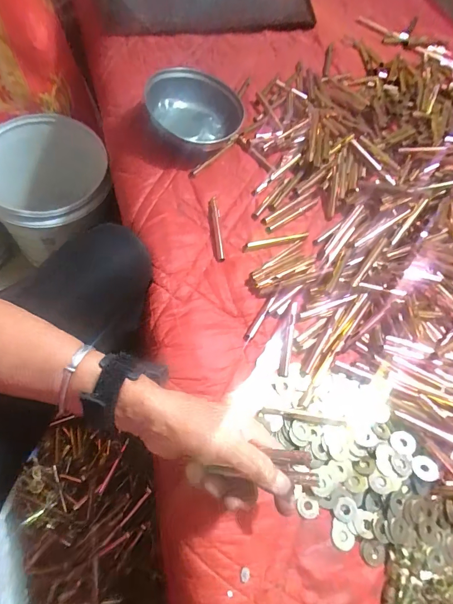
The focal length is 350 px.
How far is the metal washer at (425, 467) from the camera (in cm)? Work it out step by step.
Edges: (411, 468), (438, 468)
True size ≈ 2.6 cm
Size in pixels = 438 − 411 = 27 px
Distance = focal length × true size / size in pixels = 350 × 2.6 / 27 = 33.7 cm
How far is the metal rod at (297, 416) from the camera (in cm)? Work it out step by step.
Edges: (261, 409), (344, 425)
True size ≈ 8.8 cm
Size in pixels = √((344 − 261)² + (425 − 409)²) = 85 px
Distance = focal length × true size / size in pixels = 350 × 8.8 / 85 = 36.2 cm
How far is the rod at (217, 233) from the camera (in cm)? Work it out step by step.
Edges: (212, 197), (219, 261)
True size ≈ 8.4 cm
Size in pixels = √((219 − 212)² + (261 − 197)²) = 64 px
Distance = focal length × true size / size in pixels = 350 × 8.4 / 64 = 45.9 cm
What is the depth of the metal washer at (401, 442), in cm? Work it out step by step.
Edges: (391, 434), (414, 452)
True size ≈ 3.0 cm
Size in pixels = √((414 − 391)² + (452 − 434)²) = 29 px
Distance = focal length × true size / size in pixels = 350 × 3.0 / 29 = 36.2 cm
